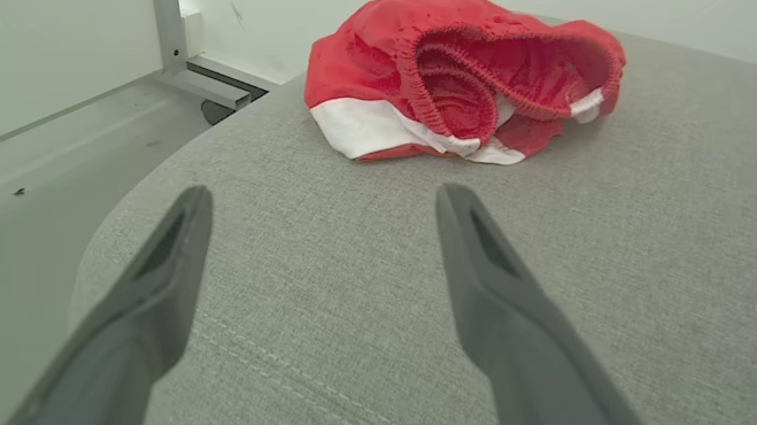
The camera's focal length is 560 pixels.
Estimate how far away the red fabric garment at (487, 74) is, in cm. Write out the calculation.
Real span ≈ 18.0 cm
Opposite edges: (308, 70), (621, 78)
Apparent span = √((621 − 308)² + (78 − 70)²) = 313 px
Distance = focal length × real span ÷ apparent span = 560 × 18.0 ÷ 313 = 32.2 cm
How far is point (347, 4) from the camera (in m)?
0.887
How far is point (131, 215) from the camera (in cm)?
33.8
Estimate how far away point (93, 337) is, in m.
0.074
